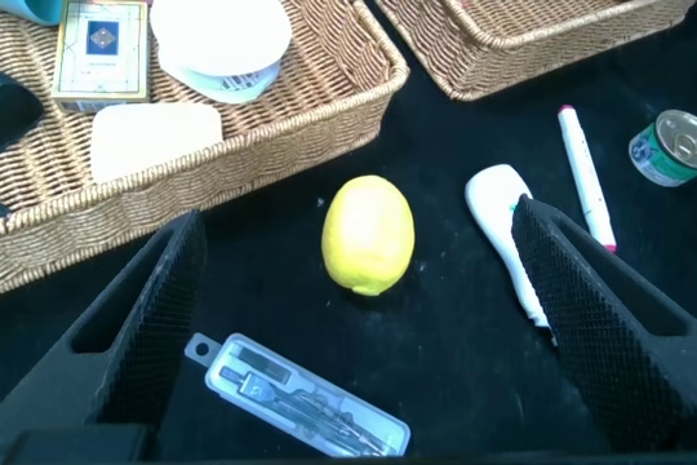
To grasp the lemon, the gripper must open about 0.060 m.
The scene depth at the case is 0.250 m.
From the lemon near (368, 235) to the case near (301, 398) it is 0.106 m.
